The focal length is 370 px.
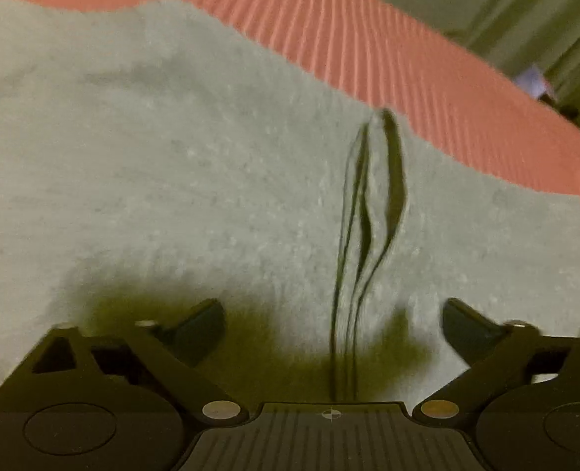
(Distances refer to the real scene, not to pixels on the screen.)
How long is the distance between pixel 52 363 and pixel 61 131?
12.5cm

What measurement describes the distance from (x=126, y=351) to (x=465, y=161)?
0.320 meters

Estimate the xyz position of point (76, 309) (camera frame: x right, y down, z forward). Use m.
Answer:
(-0.088, 0.031, 0.132)

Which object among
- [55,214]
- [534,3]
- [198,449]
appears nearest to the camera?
[198,449]

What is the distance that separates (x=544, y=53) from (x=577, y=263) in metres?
1.278

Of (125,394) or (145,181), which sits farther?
(145,181)

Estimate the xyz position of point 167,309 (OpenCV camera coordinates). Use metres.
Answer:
(-0.051, 0.031, 0.147)

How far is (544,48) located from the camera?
1.001m

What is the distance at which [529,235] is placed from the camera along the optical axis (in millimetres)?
239

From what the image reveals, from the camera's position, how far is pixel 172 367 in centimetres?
7.9

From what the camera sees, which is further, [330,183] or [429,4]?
[429,4]

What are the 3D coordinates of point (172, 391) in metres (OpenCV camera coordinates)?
(-0.025, 0.032, 0.070)

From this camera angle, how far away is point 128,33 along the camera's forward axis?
176 mm

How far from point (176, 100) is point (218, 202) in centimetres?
6.4

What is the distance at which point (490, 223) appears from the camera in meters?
0.234

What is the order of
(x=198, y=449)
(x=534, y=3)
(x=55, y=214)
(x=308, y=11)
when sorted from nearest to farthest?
(x=198, y=449) → (x=55, y=214) → (x=308, y=11) → (x=534, y=3)

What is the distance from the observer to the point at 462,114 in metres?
0.347

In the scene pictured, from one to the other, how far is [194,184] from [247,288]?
56 millimetres

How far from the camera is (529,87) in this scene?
100.2 cm

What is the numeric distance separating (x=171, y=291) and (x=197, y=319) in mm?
40

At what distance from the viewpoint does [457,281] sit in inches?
7.85

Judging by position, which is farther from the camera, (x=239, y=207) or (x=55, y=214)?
(x=239, y=207)

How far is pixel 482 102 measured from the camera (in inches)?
15.12
